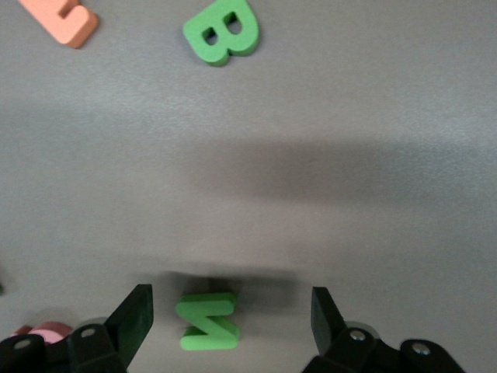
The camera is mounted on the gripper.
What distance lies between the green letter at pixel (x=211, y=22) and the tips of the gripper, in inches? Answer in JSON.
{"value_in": 5.5}
